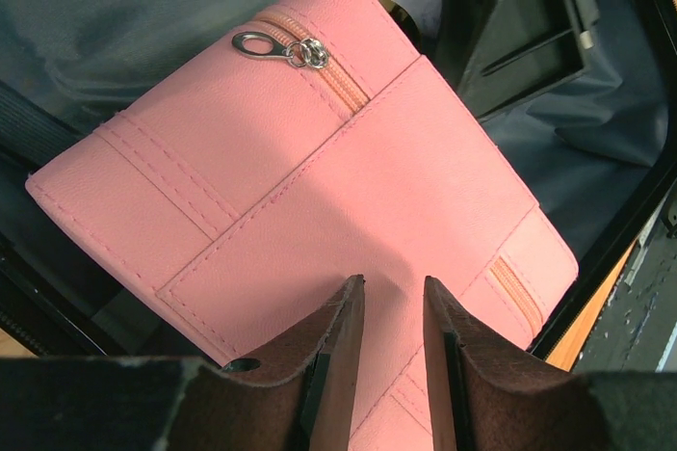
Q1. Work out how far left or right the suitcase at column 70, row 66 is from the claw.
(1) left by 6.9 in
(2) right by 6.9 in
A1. 1

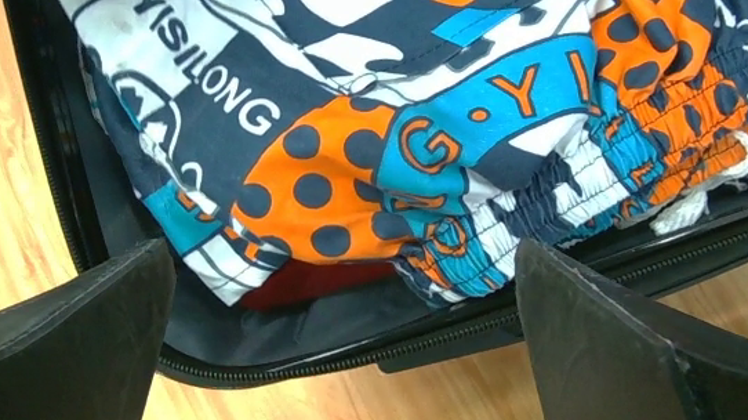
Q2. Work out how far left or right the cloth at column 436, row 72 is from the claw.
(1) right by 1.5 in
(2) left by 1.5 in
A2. 1

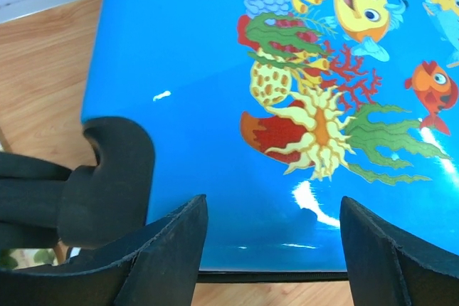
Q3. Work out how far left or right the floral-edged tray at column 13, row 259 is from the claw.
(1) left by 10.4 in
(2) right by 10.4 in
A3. 1

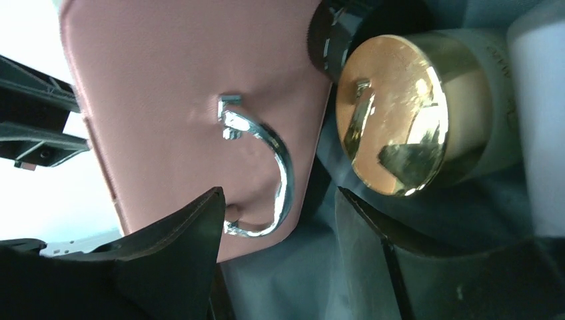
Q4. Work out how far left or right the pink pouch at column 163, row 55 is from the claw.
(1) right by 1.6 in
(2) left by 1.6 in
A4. 2

